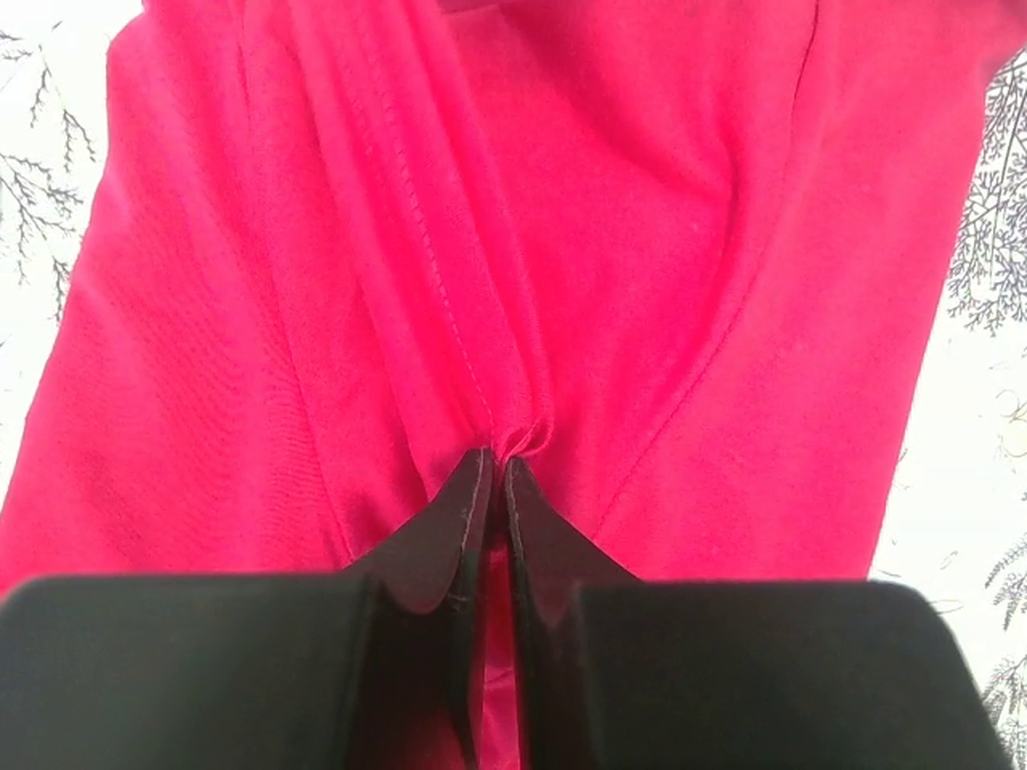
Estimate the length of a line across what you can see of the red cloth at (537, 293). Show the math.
Physical size: about 23.1 cm
Edge pixels: (71, 293), (939, 293)
Size in pixels = 939 - 71 = 868 px
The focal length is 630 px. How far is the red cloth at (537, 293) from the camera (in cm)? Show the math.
Distance = focal length * physical size / size in pixels = 630 * 23.1 / 868 = 16.8 cm
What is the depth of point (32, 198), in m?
0.165
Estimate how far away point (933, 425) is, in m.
0.185
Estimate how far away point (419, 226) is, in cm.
15.4
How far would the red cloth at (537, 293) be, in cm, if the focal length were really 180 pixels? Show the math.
Distance = focal length * physical size / size in pixels = 180 * 23.1 / 868 = 4.8 cm
